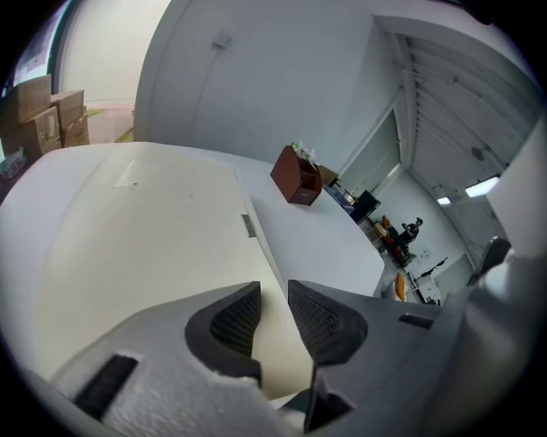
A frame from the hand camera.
Measured in 3D, the distance from the point at x=221, y=157 to the brown tissue box at x=297, y=175 is 25 cm.
Measured in 3D, the distance from the point at x=296, y=207 to the point at x=315, y=117 is 108 cm.
Measured in 3D, the distance from the point at x=301, y=178 to the point at x=360, y=249 is 32 cm.
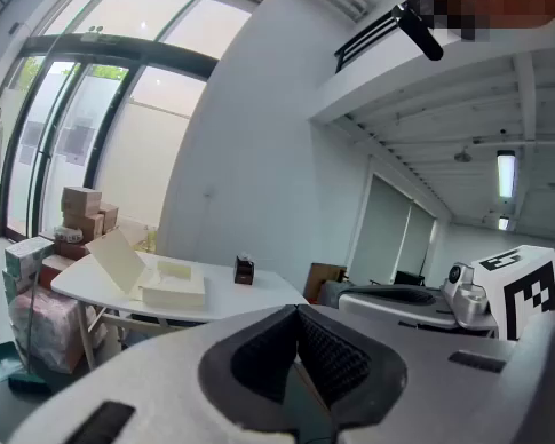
Measured in 3D, the distance from the white rectangular counter at x=234, y=296 to the point at x=227, y=150 is 131 cm.
Measured in 3D, the distance from the point at x=183, y=246 to the point at x=356, y=264 is 241 cm.
Measured in 3D, the distance from the point at x=264, y=92 to the point at x=328, y=124 is 84 cm.
